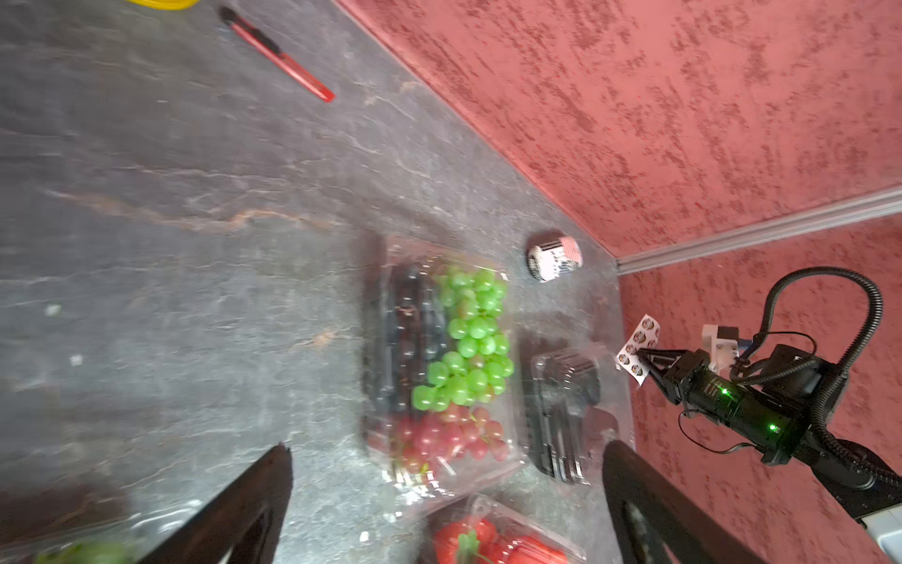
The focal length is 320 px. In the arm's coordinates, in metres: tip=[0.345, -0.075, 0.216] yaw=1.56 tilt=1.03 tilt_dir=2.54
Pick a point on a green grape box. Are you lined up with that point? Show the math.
Green grape box: at (439, 361)
Spot straight below the gripper: (261, 421)
Offset right in the picture ≈ 0.115 m
Offset up in the picture ≈ 0.043 m
Picture right, in the arm's axes = (cos(yaw), sin(yaw)) = (cos(1.56), sin(1.56)) = (0.011, 1.000)
Picture up, in the arm's axes = (-sin(yaw), cos(yaw)) = (-1.000, 0.011)
Move = offset right × picture right + offset up × picture up = 0.115 × (0.011, 1.000) + 0.043 × (-1.000, 0.011) = (-0.042, 0.115) m
Goal = tip + move = (0.345, -0.075) + (-0.042, 0.115) = (0.303, 0.040) m
Distance to move = √((-0.042)² + 0.115²) = 0.122 m
Lined up (within 0.02 m)? 0.122 ≥ 0.02, so no
